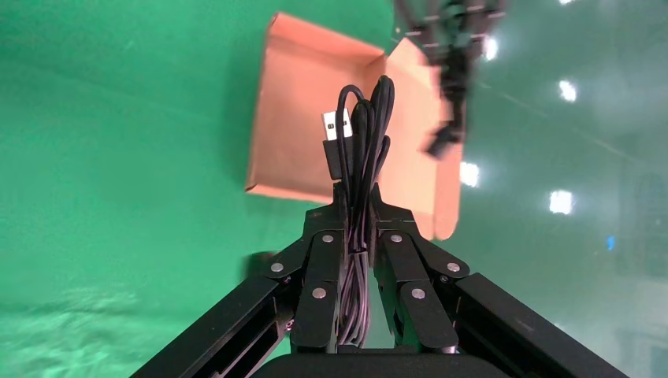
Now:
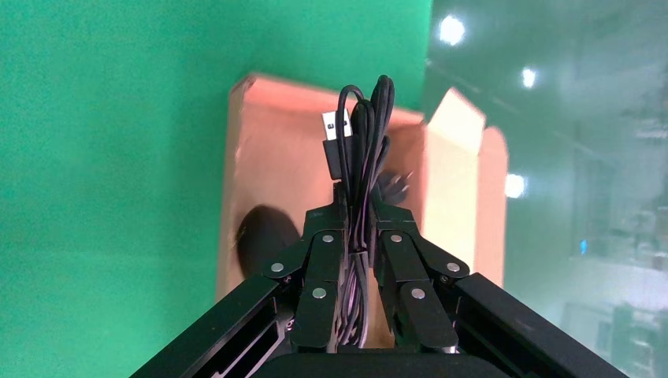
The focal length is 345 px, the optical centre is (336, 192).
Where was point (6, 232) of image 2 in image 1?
[160, 96]
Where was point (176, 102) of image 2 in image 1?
[239, 43]
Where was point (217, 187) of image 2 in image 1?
[258, 91]
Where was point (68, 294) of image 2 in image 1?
[184, 131]
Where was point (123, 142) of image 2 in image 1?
[212, 61]
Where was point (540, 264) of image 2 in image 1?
[502, 190]
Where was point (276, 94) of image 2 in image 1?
[292, 39]
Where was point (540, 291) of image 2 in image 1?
[503, 212]
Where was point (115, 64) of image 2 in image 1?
[210, 22]
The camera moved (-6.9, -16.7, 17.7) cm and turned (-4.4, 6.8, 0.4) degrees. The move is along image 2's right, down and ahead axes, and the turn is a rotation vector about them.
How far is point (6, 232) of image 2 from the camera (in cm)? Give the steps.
Same point in image 1: (160, 96)
Lens distortion: small
With the camera's turn undone = (160, 96) rotated by (4.4, -6.8, -0.4) degrees = (98, 60)
Disparity in y = 60 - 232 = -172 px
Pixels from centre = 60 - 192 = -132 px
Depth = (focal length * move down - pixels from centre * move ahead) / disparity = (345 * (-16.7) - (-132) * 17.7) / (-172) = (-5761.5 - (-2336.4)) / (-172) = -3425.1 / (-172) = 19.9 cm
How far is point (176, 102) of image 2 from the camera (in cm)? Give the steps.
Same point in image 1: (239, 43)
Lens distortion: small
With the camera's turn undone = (239, 43) rotated by (4.4, -6.8, -0.4) degrees = (187, 4)
Disparity in y = 4 - 102 = -98 px
Pixels from centre = 4 - 192 = -188 px
Depth = (focal length * move down - pixels from centre * move ahead) / disparity = (345 * (-16.7) - (-188) * 17.7) / (-98) = (-5761.5 - (-3327.6)) / (-98) = -2433.9 / (-98) = 24.8 cm
